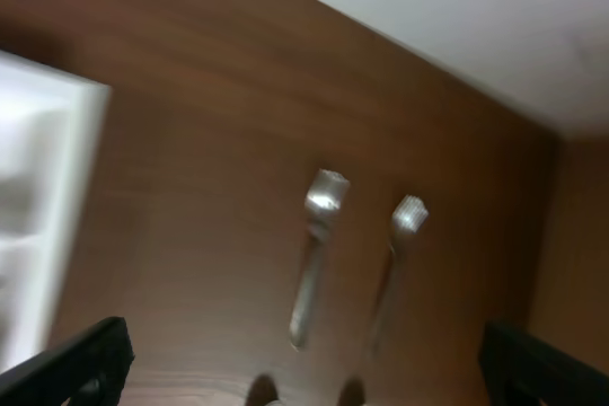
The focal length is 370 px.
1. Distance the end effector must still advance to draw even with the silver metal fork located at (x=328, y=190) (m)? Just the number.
0.30
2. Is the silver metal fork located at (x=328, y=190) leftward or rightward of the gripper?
right
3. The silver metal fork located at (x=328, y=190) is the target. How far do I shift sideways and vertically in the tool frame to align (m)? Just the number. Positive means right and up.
[0.03, -0.08]
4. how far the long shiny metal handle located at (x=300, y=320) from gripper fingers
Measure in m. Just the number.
0.31
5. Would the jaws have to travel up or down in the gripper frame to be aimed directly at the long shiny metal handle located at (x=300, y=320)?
down
